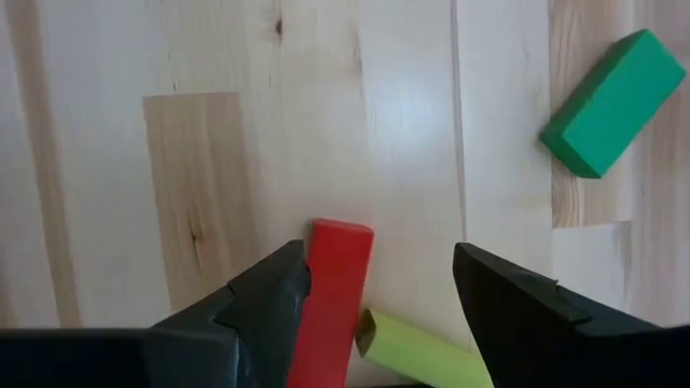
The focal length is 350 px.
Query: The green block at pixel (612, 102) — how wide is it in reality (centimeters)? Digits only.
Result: 3.3
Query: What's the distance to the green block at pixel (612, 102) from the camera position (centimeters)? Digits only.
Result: 14.9
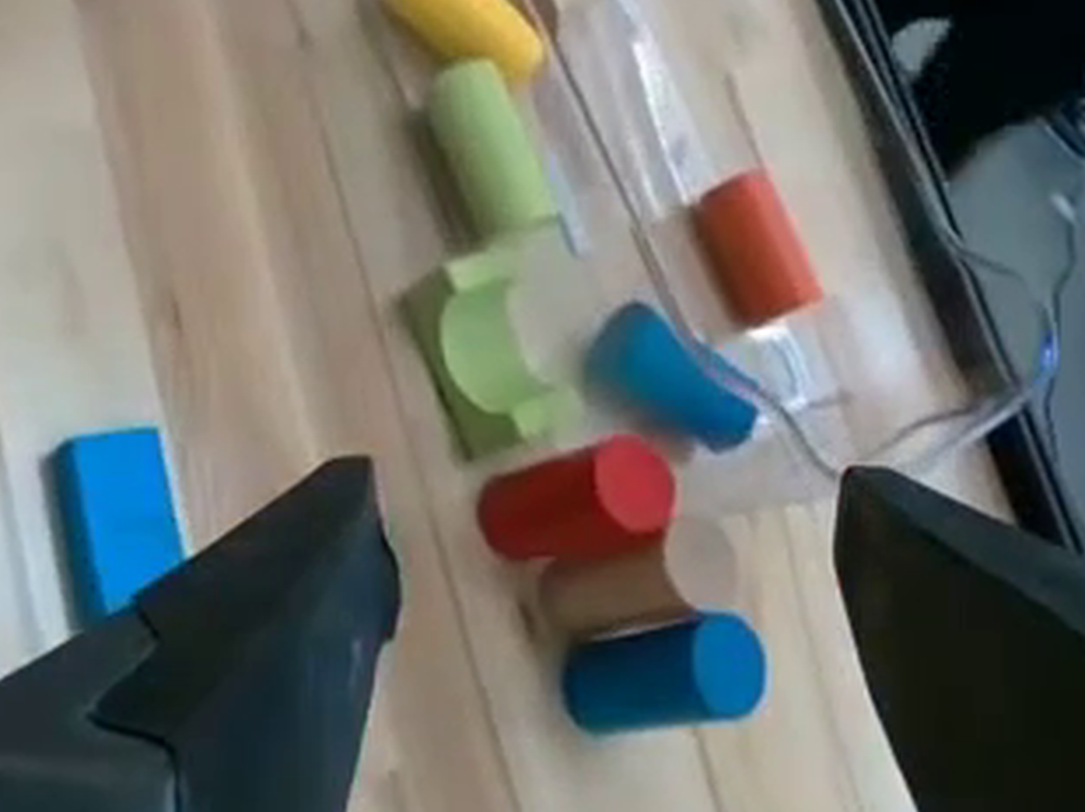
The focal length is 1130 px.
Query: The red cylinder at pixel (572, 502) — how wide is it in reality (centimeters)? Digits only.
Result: 3.5
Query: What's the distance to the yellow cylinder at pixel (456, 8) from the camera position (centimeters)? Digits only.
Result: 39.8
